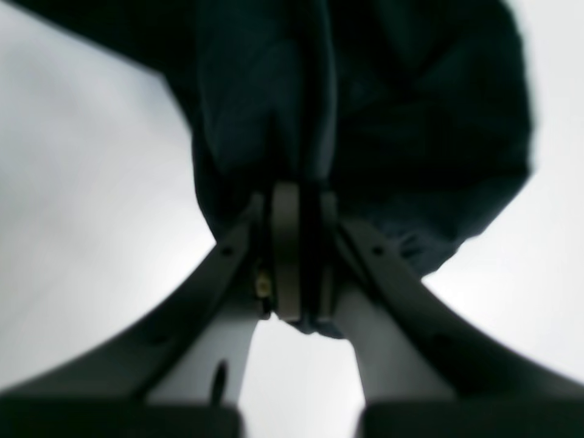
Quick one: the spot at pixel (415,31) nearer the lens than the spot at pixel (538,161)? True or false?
True
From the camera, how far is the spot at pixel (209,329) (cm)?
6 centimeters
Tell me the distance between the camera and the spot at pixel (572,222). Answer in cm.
27 centimeters
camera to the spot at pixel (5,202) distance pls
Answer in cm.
22 centimeters
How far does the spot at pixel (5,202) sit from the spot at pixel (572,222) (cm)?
43 centimeters
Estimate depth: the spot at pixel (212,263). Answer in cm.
8 centimeters
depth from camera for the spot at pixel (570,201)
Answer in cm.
27 centimeters
